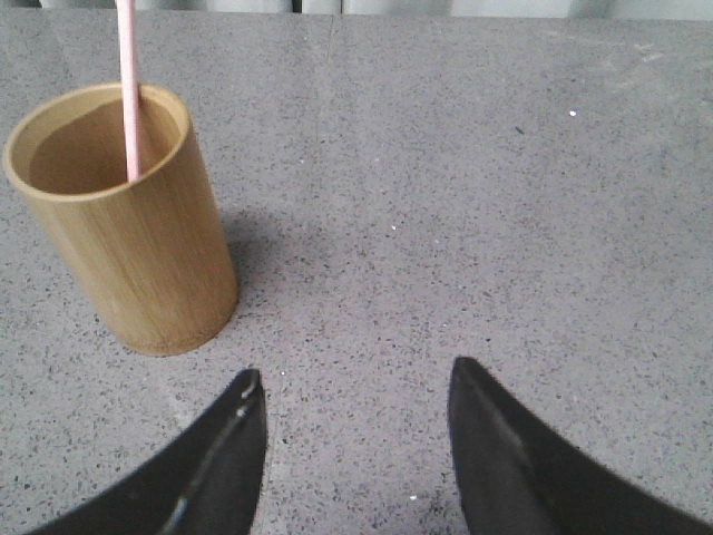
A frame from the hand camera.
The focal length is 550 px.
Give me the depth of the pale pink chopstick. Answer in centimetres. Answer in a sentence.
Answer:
The pale pink chopstick sits about 26.7 centimeters away.
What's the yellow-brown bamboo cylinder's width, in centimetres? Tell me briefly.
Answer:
Approximately 7.6 centimeters.
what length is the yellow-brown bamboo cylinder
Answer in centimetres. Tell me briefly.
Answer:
Best guess, 14.6 centimeters.
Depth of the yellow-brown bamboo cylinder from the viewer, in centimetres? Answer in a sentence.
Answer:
It's about 23.6 centimeters away.
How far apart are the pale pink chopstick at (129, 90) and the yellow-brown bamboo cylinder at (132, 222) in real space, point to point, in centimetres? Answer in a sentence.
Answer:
I'd say 7.3 centimeters.
